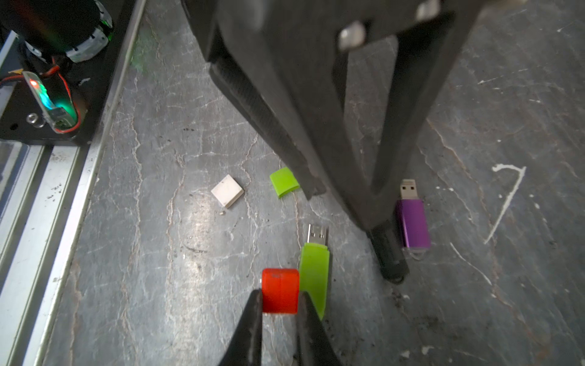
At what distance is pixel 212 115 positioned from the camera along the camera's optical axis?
0.174m

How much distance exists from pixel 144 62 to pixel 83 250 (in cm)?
15.6

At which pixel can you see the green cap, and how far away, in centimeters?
[285, 182], 15.0 centimeters

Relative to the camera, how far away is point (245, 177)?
15.9cm

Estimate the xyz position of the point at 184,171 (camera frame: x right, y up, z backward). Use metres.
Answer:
(-0.076, 0.009, -0.161)

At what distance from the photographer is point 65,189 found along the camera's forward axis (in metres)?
0.158

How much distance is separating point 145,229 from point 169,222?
0.018 meters

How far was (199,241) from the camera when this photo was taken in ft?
0.479

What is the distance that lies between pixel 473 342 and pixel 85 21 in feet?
1.178

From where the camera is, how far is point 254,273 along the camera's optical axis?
0.459ft

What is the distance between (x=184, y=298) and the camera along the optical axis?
0.136 m

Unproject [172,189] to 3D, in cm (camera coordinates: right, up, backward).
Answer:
(-8.3, -0.4, -15.7)

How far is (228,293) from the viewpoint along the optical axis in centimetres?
13.7

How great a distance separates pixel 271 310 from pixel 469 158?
184mm

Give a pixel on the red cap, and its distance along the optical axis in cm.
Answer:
[281,292], 9.1 cm

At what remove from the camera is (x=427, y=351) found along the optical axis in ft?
0.420

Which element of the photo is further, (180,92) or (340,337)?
(180,92)

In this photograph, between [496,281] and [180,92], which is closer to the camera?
[496,281]
